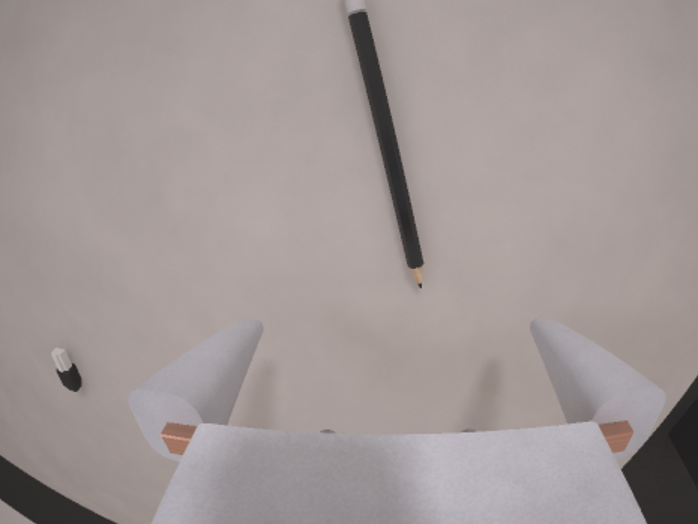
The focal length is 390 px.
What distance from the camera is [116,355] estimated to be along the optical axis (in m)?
0.229

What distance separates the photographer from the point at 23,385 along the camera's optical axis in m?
0.275

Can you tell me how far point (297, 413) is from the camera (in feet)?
0.741

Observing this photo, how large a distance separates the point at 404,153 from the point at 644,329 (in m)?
0.163

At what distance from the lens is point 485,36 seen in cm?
13.0

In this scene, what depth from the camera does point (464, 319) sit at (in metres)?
0.184

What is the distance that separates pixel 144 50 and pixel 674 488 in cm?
244.3

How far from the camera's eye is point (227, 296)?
7.70 inches

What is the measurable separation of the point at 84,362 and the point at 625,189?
0.349 meters

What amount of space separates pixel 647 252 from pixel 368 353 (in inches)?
6.02

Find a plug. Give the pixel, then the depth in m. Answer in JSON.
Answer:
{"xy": [66, 370], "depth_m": 0.233}

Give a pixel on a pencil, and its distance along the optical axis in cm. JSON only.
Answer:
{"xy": [383, 125], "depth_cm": 14.5}

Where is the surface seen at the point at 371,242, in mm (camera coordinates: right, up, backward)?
(10, 9, -173)

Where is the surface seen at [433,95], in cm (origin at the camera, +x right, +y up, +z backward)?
(3.2, 6.6, -14.3)

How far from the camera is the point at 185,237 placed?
0.185 metres

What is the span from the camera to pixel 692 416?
1.013 m
